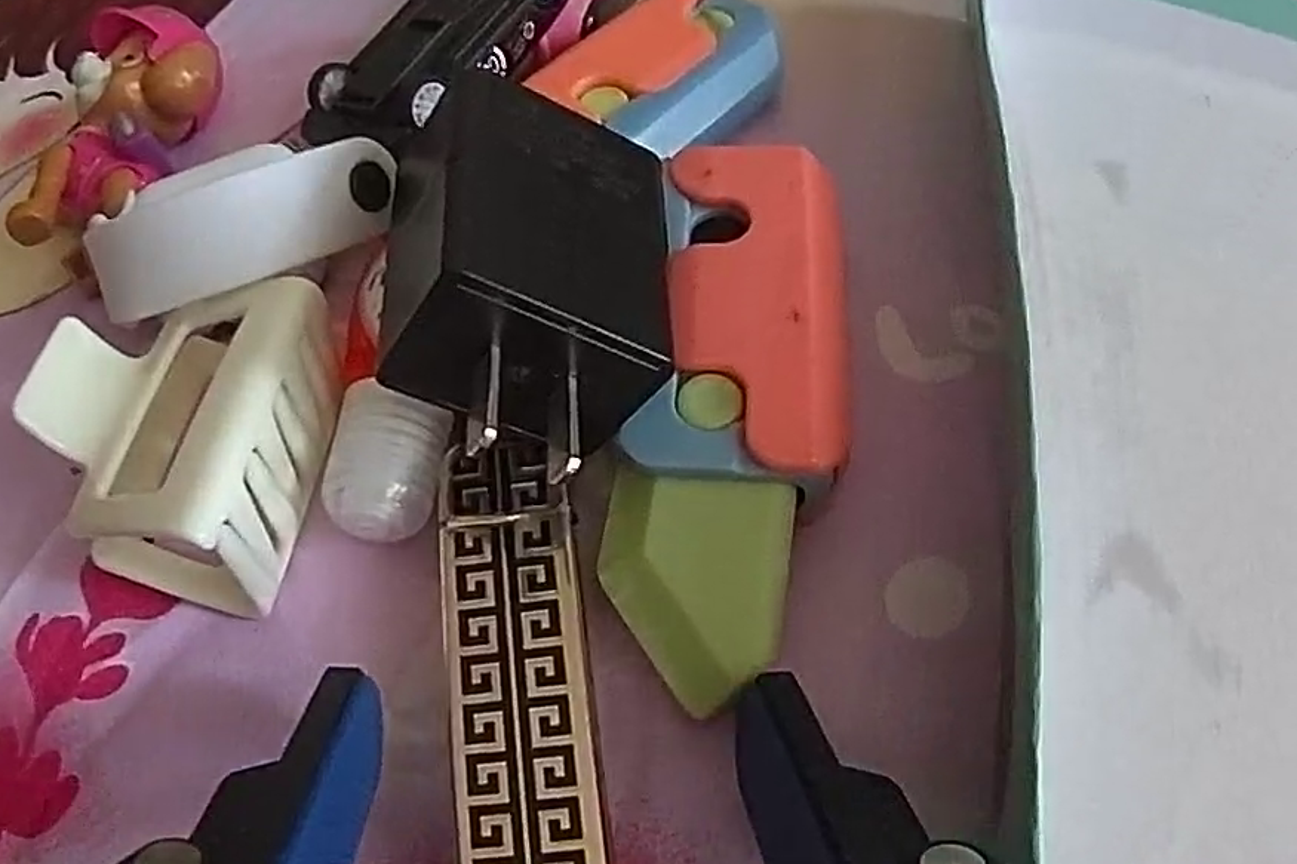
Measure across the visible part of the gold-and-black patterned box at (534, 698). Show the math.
Actual size ≈ 1.9 cm
Edge pixels: (449, 708), (590, 693)
Size in pixels = √((590 − 449)² + (708 − 693)²) = 142 px
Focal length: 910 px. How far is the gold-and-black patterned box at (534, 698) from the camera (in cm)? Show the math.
Depth = focal length × actual size / size in pixels = 910 × 1.9 / 142 = 12.2 cm
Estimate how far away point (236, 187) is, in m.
0.14
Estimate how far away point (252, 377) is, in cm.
13.5
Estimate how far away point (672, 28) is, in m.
0.19
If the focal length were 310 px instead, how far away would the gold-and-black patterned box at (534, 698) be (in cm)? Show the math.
Depth = focal length × actual size / size in pixels = 310 × 1.9 / 142 = 4.1 cm
